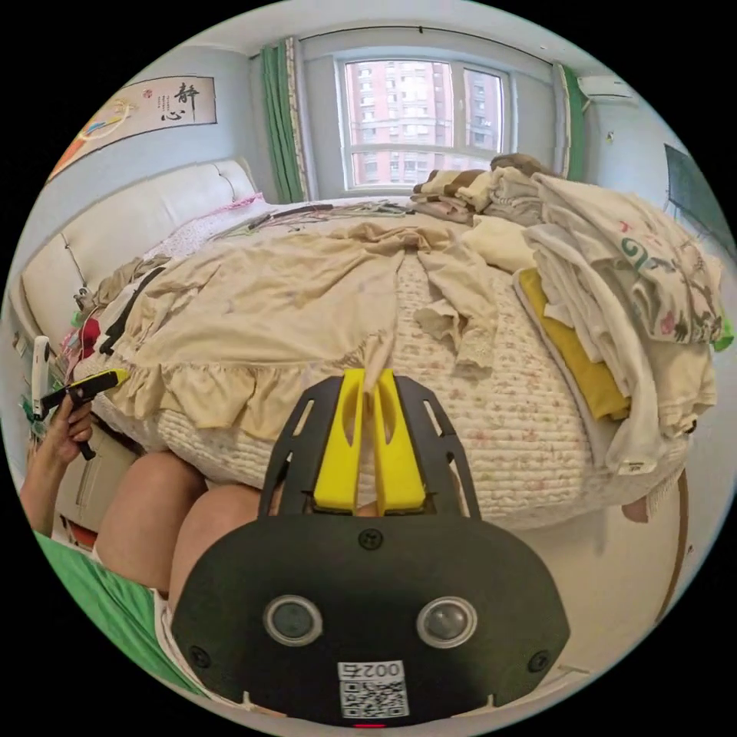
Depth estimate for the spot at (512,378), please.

23.5 cm

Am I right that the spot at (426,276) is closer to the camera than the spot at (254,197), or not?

yes

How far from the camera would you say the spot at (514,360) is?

25.4 cm

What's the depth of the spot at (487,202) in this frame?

68.0 cm

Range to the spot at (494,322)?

28.0 cm

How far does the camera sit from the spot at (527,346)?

27.1 cm

